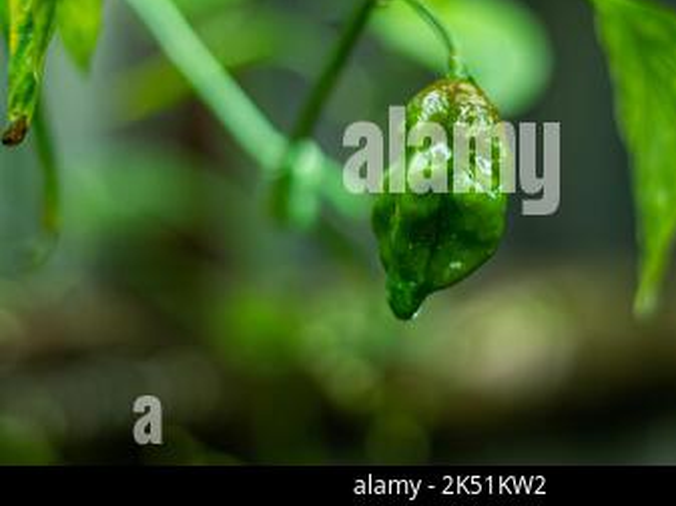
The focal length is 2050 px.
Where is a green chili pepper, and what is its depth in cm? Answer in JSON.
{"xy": [448, 213], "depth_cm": 37.4}
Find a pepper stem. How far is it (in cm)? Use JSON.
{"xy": [440, 33], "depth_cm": 42.7}
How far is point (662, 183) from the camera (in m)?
0.52
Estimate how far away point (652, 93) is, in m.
0.52
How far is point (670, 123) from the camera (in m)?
0.51
